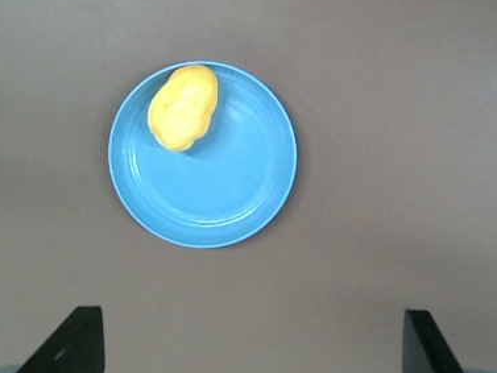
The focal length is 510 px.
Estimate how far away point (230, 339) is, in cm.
57.2
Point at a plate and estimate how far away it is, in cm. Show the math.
Location: (211, 195)
Endpoints: (108, 154), (295, 154)
Size in the image = 295 - 108 = 187 px
Real size ≈ 19.8 cm
Distance = focal length · real size / size in the image = 510 · 19.8 / 187 = 54.0 cm
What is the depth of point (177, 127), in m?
0.500
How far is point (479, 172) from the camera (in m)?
0.562
